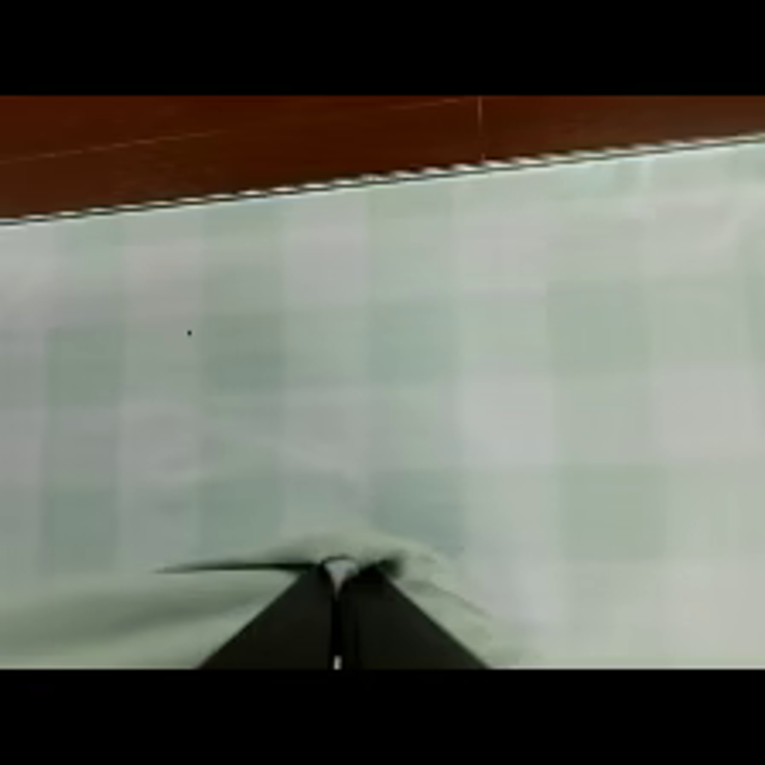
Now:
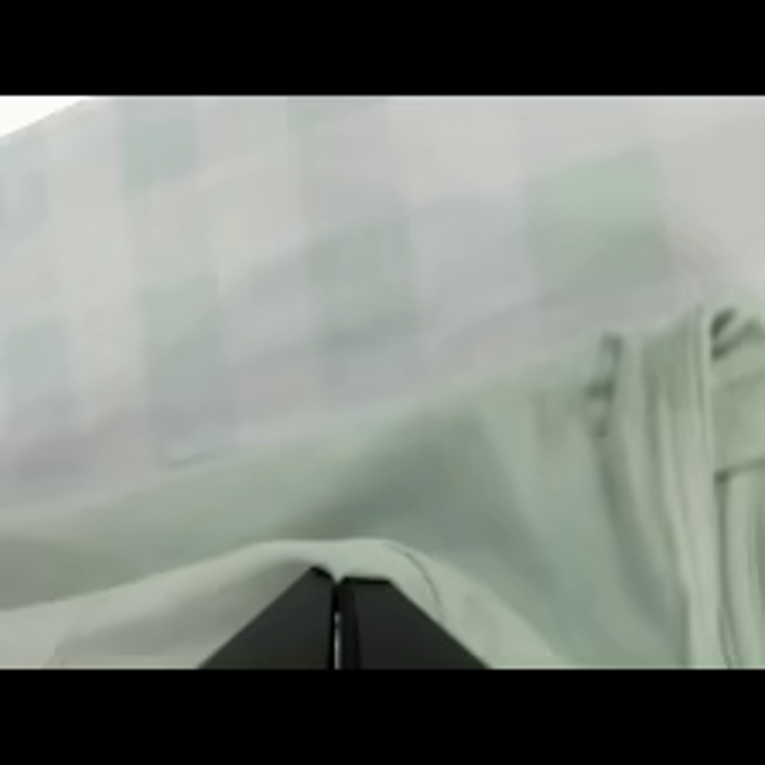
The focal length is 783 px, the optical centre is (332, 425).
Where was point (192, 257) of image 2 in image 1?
[97, 455]
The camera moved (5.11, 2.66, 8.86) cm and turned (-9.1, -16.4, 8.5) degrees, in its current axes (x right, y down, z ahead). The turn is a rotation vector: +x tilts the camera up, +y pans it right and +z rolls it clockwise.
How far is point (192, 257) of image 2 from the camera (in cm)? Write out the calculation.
In image 1: (97, 455)
Lens distortion: small
Without the rotation = (97, 455) rotated by (9.1, 16.4, -8.5) degrees = (325, 348)
Disparity in x = 325 - 192 = 133 px
Pixels from centre = 325 - 332 = -7 px
Depth = (focal length * move right - pixels from centre * move ahead) / disparity = (783 * 5.11 - (-7) * 8.86) / 133 = (4001.13 - (-62.02)) / 133 = 4063.15 / 133 = 30.6 cm
